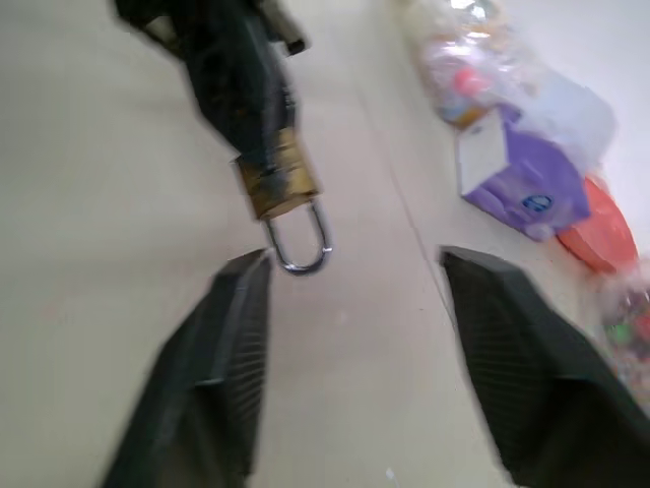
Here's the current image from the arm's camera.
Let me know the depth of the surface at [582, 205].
370 mm

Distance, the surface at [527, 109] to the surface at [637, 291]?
199 mm

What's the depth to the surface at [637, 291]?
371 mm

